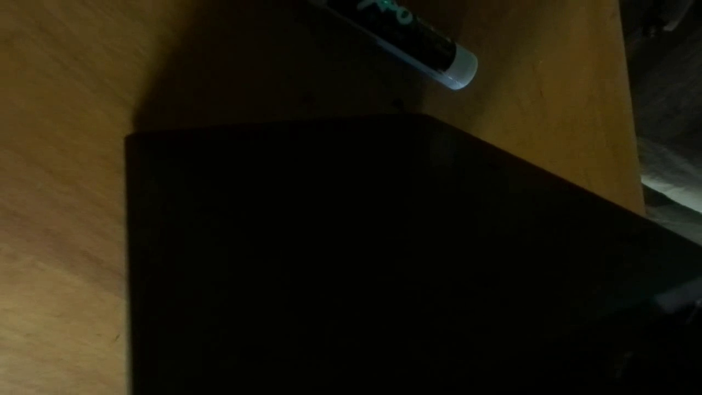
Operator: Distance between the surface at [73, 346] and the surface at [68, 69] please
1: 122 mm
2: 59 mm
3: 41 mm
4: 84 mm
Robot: 1
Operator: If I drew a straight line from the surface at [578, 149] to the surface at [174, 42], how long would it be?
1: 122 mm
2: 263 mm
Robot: 2
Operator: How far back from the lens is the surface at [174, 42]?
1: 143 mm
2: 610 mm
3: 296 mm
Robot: 1
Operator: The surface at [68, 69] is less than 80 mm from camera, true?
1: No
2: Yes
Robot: 1
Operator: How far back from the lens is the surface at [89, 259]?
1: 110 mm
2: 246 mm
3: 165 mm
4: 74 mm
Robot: 3
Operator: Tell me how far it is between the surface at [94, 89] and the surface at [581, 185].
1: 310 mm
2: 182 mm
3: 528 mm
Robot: 1
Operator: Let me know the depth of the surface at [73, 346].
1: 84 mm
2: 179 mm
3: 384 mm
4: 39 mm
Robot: 2
